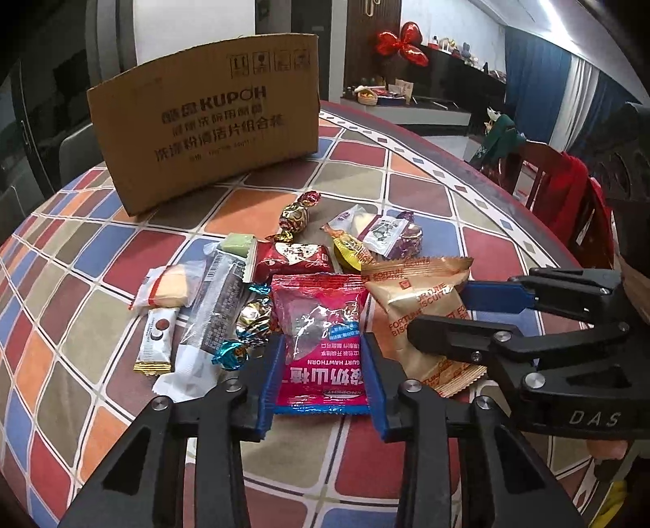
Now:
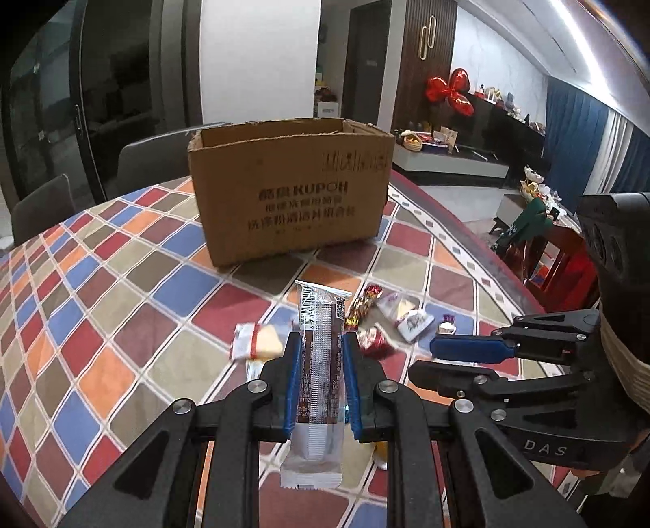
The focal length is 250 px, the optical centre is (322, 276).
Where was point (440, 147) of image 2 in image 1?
[397, 99]
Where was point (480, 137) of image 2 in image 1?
[438, 88]
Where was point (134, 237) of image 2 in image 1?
[67, 218]
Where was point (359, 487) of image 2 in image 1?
[319, 484]
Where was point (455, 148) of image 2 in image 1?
[412, 100]
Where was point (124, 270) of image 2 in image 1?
[54, 251]
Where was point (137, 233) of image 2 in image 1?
[71, 213]
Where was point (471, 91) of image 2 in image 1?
[424, 43]
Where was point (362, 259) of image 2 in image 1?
[300, 176]
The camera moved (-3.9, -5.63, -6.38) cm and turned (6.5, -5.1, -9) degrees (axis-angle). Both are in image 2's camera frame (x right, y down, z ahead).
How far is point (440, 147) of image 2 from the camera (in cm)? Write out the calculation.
Same point in image 1: (397, 99)
Lens distortion: too large to triangulate
Depth ≈ 201.8 cm
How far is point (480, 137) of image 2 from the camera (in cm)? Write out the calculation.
Same point in image 1: (438, 88)
Lens distortion: too large to triangulate
Depth ≈ 235.1 cm
